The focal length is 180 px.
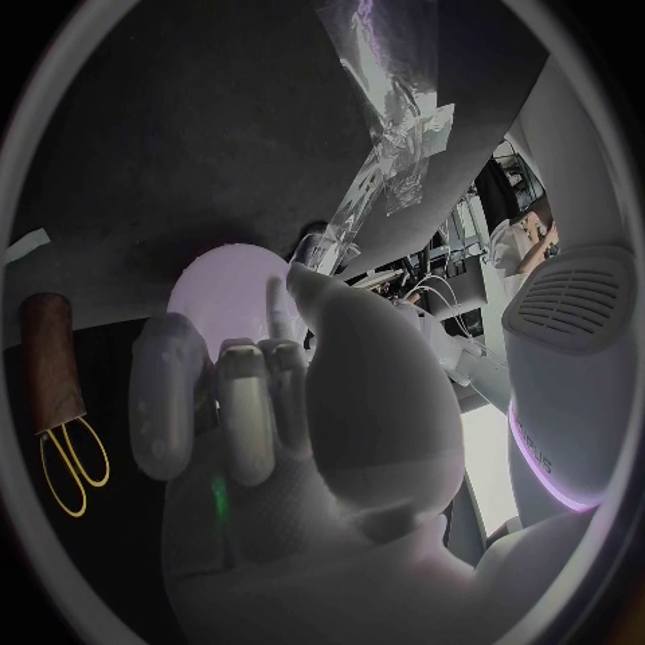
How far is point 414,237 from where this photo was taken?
0.427 m

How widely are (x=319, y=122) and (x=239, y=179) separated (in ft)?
0.228

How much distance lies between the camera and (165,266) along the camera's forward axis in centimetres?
16.2

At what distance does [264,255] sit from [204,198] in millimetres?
75

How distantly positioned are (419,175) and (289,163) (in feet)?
0.535

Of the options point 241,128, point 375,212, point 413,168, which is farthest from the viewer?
point 375,212

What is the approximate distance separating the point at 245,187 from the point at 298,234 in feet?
0.376

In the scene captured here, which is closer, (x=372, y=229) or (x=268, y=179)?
(x=268, y=179)

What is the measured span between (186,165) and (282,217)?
4.58 inches

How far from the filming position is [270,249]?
245 millimetres

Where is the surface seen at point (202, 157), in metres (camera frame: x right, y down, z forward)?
(-0.077, -0.087, 0.087)

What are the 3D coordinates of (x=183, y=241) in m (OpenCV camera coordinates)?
(-0.135, -0.065, 0.146)

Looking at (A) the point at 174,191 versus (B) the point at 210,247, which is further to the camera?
(B) the point at 210,247

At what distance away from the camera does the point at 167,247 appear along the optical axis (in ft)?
0.458

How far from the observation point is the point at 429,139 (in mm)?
120

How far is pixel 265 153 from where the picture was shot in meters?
0.108

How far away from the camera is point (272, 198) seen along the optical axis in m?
0.155

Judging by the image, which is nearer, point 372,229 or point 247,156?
point 247,156

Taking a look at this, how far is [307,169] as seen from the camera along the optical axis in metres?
0.138

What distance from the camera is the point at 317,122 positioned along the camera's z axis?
0.318ft

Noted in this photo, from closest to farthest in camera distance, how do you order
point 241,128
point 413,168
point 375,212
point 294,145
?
1. point 241,128
2. point 294,145
3. point 413,168
4. point 375,212

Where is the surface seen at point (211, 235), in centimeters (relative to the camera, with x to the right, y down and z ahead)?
(-11.1, -7.2, 16.2)

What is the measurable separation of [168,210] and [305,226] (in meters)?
0.161
